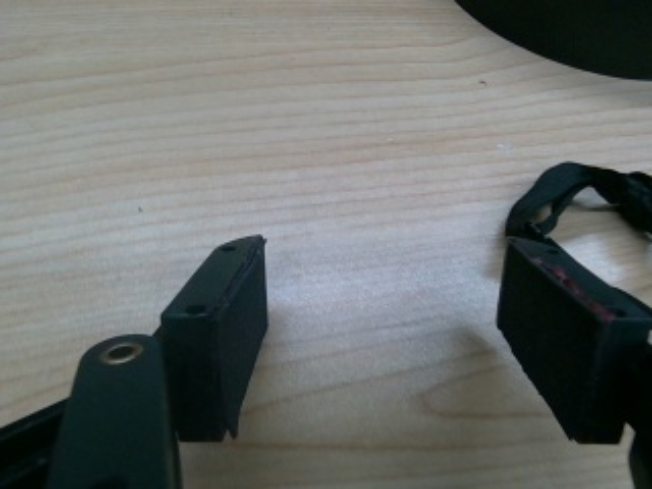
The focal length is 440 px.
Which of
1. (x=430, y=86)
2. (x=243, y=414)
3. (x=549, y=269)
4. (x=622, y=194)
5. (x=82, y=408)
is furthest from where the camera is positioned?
(x=430, y=86)

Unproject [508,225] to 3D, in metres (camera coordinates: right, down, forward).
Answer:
(0.051, -0.005, 0.122)

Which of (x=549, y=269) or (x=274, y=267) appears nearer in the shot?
(x=549, y=269)

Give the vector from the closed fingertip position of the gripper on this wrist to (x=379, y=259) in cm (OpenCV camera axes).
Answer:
(0.1, -0.3, 0.7)

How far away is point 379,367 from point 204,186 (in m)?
0.07

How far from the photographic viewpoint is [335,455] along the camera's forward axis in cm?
9.6

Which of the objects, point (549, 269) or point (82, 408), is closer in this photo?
point (82, 408)

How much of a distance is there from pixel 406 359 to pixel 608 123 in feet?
0.37

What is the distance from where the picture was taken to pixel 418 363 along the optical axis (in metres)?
0.11

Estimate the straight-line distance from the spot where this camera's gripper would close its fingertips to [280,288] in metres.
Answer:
0.03

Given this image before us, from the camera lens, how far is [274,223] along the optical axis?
4.93 inches

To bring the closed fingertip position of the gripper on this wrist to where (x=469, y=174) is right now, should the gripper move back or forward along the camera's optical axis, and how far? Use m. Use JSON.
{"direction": "forward", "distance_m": 0.023}

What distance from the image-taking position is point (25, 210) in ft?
0.41

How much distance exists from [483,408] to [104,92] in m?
0.15

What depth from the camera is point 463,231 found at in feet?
0.41

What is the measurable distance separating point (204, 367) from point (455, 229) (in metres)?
0.08

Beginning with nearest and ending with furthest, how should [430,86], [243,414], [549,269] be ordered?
[549,269] < [243,414] < [430,86]

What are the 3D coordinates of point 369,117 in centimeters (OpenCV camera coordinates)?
(1.5, -4.2, 14.7)

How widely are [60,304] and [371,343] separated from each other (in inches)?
3.07

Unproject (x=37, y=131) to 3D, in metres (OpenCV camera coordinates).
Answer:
(-0.089, -0.035, 0.140)

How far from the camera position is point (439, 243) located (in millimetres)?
123

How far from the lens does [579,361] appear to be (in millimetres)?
68

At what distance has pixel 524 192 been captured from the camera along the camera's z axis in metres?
0.13

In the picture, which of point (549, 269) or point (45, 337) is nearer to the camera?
point (549, 269)

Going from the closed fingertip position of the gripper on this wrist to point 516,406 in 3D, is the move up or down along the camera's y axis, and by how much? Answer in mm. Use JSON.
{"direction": "down", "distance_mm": 30}

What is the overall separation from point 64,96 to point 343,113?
9.2 cm

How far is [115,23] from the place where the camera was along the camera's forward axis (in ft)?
0.55
